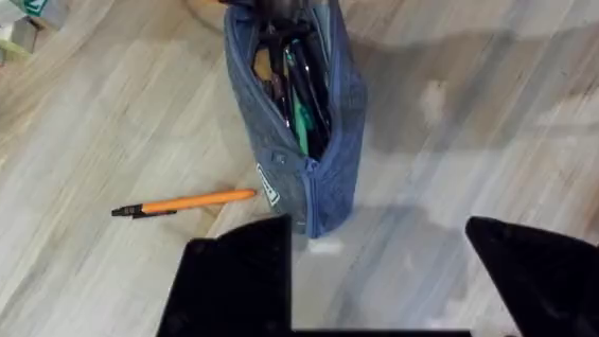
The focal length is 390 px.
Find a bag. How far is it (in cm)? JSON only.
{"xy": [309, 184], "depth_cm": 29.8}
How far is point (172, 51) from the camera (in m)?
0.412
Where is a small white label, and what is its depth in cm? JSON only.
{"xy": [272, 196], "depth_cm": 34.0}
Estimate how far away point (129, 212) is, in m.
0.385
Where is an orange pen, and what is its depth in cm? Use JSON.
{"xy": [151, 210], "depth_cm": 38.3}
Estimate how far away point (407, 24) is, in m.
0.398
